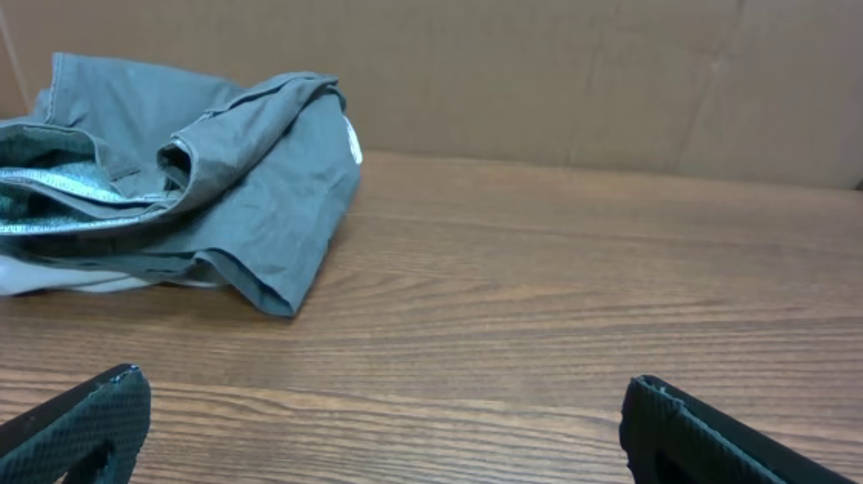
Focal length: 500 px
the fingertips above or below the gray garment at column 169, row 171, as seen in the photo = below
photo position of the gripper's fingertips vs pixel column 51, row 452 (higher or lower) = higher
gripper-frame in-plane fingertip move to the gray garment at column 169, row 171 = left: 135 mm and down: 37 mm
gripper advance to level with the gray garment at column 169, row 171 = 216 mm
